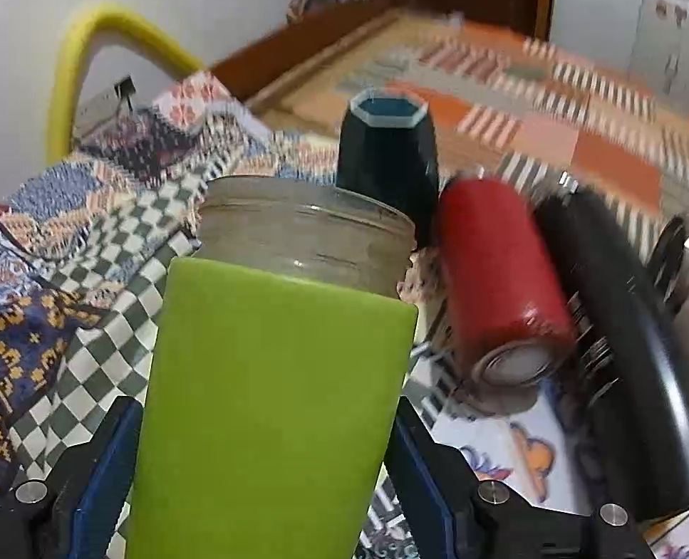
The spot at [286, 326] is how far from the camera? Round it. It's roughly 8 cm from the lens.
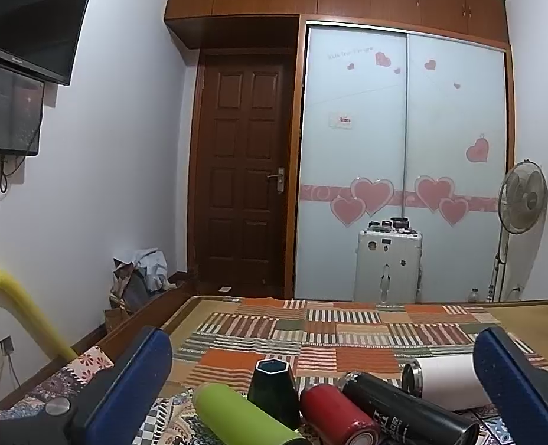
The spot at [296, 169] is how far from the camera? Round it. It's roughly 231 cm from the lens.
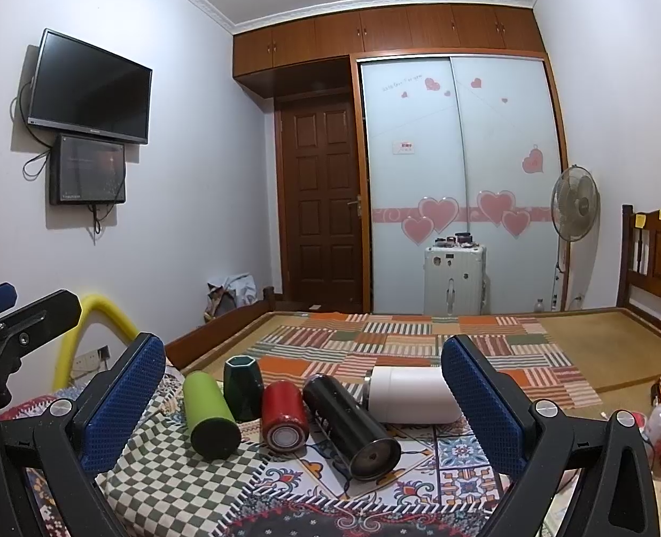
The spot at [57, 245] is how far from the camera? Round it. It's roughly 100 cm from the lens.
